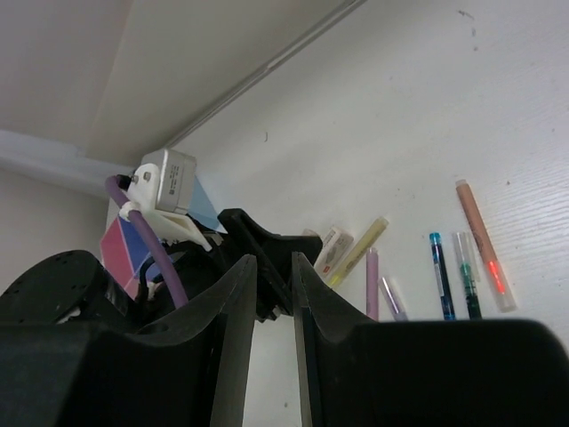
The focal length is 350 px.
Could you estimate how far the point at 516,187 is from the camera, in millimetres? Approx. 302 mm
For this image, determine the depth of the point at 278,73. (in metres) Approx. 0.570 m
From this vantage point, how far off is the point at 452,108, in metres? Approx. 0.359 m
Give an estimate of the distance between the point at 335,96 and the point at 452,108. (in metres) Approx. 0.161 m
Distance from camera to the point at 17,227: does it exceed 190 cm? No
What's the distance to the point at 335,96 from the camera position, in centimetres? Approx. 47.2 cm
